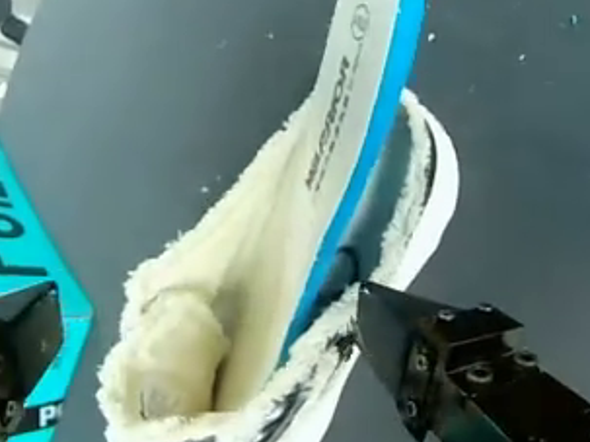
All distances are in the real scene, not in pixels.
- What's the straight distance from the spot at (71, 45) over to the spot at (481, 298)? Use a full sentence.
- The real-world distance between the spot at (71, 45) and the spot at (481, 298) is approximately 45.8 cm.
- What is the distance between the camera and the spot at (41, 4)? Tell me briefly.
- The depth of the spot at (41, 4) is 45.5 cm.
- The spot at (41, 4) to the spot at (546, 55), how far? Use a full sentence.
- A string stretched from the spot at (41, 4) to the spot at (546, 55) would measure 61.9 cm.
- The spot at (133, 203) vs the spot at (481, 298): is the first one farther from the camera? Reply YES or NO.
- YES
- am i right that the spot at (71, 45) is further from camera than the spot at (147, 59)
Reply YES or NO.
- YES
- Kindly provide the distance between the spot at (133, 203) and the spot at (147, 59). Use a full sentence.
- A straight line from the spot at (133, 203) to the spot at (147, 59) would be 12.0 cm long.
